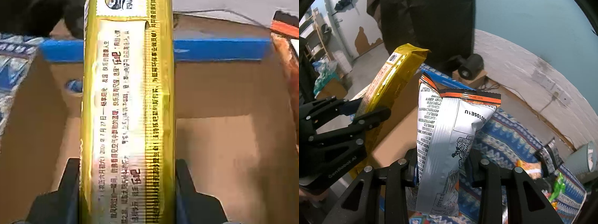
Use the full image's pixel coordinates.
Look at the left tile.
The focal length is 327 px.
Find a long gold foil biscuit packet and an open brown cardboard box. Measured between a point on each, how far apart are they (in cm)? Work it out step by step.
Long gold foil biscuit packet: pixel (129, 151), depth ~ 10.2 cm
Open brown cardboard box: pixel (231, 97), depth ~ 33.1 cm
Gap across the image ~ 11.3 cm
Depth gap = 33.1 - 10.2 = 22.9 cm
Straight-line distance = sqrt(gap across the image**2 + depth gap**2) = sqrt(11.3**2 + 22.9**2) = 25.5 cm
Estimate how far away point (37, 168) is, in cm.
27.8
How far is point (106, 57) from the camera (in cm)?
11.2
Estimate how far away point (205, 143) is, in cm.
33.2
